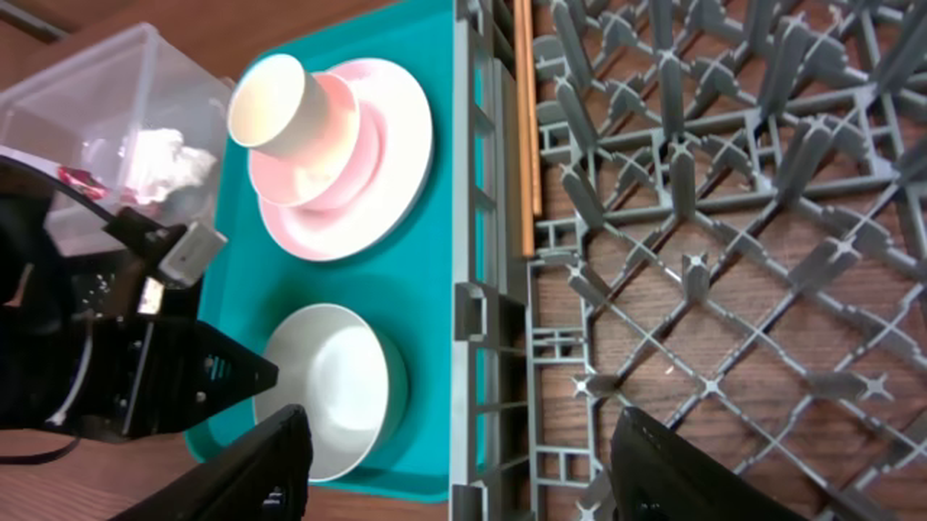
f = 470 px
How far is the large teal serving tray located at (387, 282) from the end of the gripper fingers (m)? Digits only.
0.293
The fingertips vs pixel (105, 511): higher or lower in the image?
higher
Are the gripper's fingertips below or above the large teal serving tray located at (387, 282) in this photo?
below
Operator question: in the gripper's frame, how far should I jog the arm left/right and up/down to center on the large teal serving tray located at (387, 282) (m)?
left 0.060 / down 0.105
